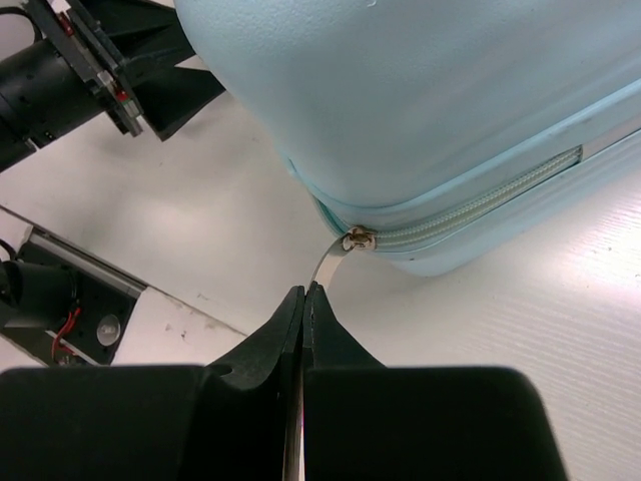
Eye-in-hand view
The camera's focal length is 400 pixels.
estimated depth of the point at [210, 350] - 341 mm
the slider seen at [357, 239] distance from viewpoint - 158 mm
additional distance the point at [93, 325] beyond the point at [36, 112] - 135 mm
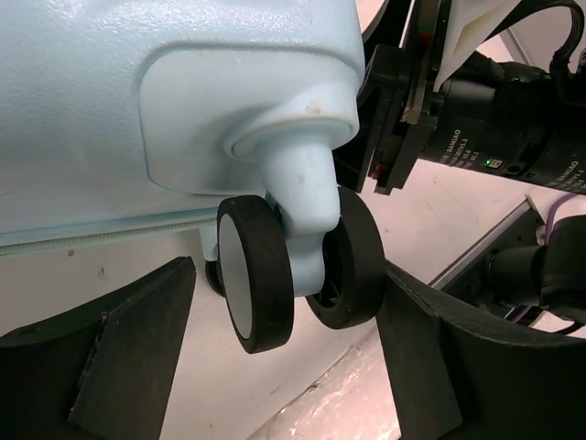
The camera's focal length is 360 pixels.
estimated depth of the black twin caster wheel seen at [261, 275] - 110 mm
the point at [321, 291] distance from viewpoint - 136 mm
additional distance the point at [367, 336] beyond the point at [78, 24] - 269 mm
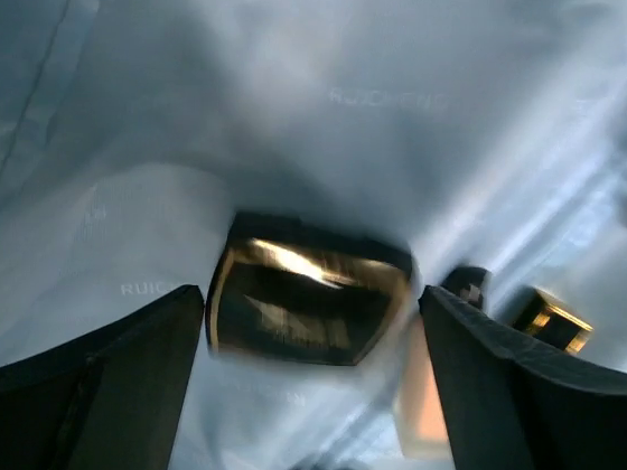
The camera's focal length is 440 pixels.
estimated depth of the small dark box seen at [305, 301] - 164 mm
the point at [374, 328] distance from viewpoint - 171 mm
